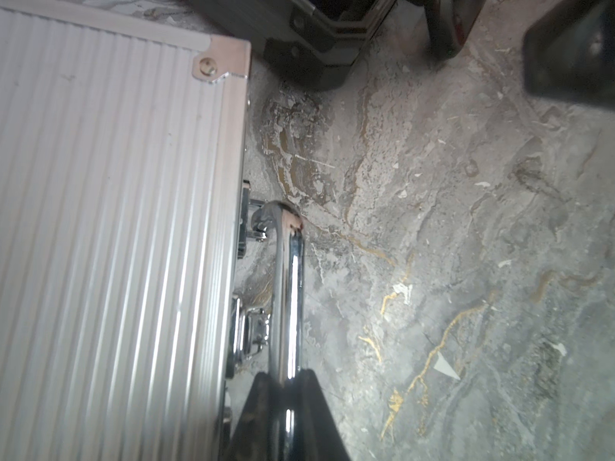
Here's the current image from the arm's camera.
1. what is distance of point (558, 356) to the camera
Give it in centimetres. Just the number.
19.1
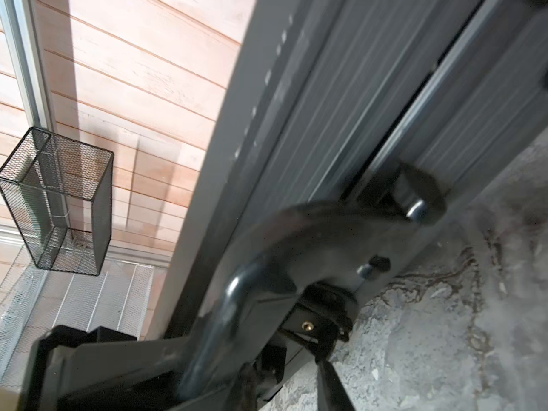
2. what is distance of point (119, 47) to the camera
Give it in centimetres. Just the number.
46.5
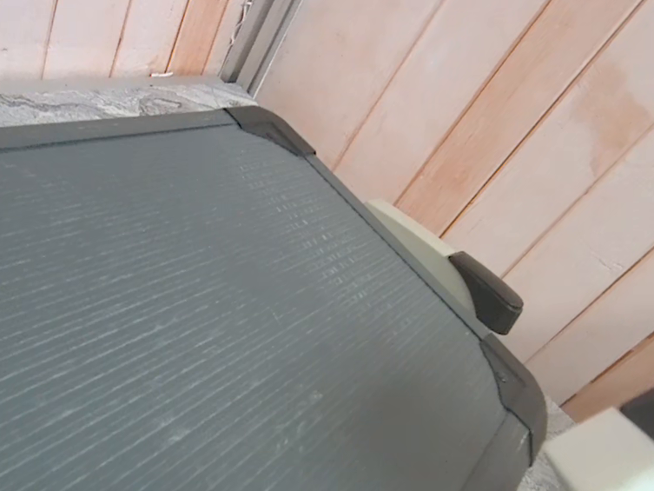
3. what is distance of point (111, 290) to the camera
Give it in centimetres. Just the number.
16.5
